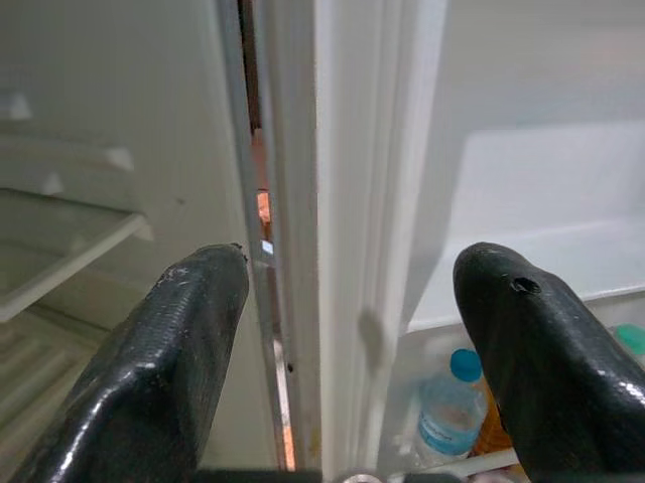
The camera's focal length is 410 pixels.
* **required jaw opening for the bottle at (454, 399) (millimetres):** 62
